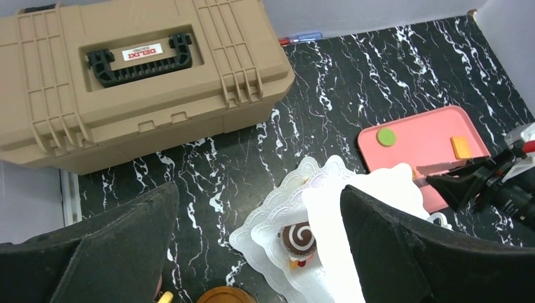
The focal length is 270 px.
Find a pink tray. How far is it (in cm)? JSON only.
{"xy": [424, 130], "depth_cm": 65.6}
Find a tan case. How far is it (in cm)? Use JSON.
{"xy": [79, 125], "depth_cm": 36.8}
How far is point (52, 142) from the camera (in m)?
0.372
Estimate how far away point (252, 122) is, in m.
0.592
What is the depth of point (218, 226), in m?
0.545
